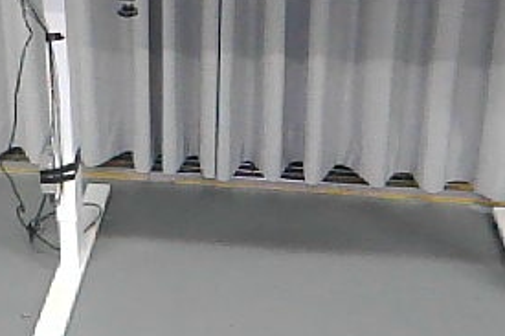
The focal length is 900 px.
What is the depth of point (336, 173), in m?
2.41
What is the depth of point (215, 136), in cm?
235.5
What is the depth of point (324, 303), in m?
2.00
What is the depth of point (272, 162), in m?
2.39
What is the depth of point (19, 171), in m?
2.48
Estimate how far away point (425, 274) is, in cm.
215.3
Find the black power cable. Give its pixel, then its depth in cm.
(32, 24), 228.0 cm
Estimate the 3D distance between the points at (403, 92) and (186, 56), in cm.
56.3
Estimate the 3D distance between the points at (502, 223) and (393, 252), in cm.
30.6
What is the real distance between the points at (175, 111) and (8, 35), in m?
0.49
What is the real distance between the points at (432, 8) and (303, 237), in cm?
64.0
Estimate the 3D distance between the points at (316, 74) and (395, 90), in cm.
20.3
